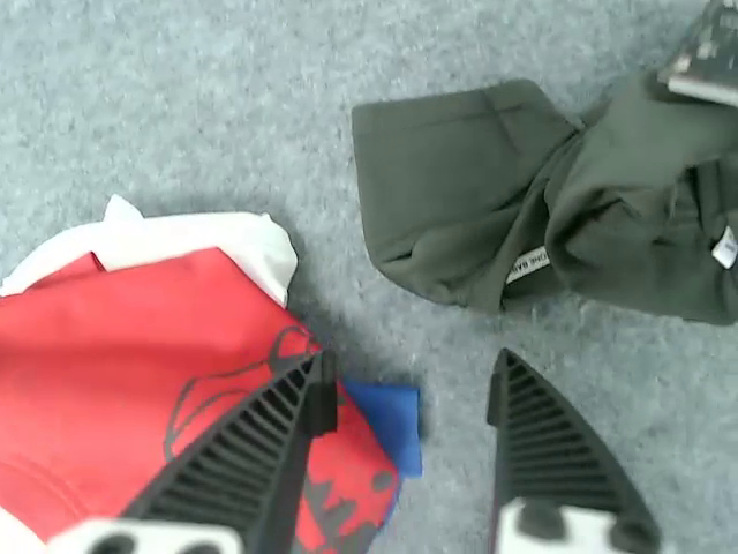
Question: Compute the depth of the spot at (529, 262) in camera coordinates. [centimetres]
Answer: 29 centimeters

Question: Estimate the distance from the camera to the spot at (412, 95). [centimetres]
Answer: 32 centimeters

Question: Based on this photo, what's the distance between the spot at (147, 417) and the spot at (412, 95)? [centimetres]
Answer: 23 centimeters

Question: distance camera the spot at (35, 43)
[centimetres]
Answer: 37 centimeters

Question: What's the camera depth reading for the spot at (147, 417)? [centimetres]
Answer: 21 centimeters

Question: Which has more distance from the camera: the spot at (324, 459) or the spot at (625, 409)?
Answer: the spot at (625, 409)

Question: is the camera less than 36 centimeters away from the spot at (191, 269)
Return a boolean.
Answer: true

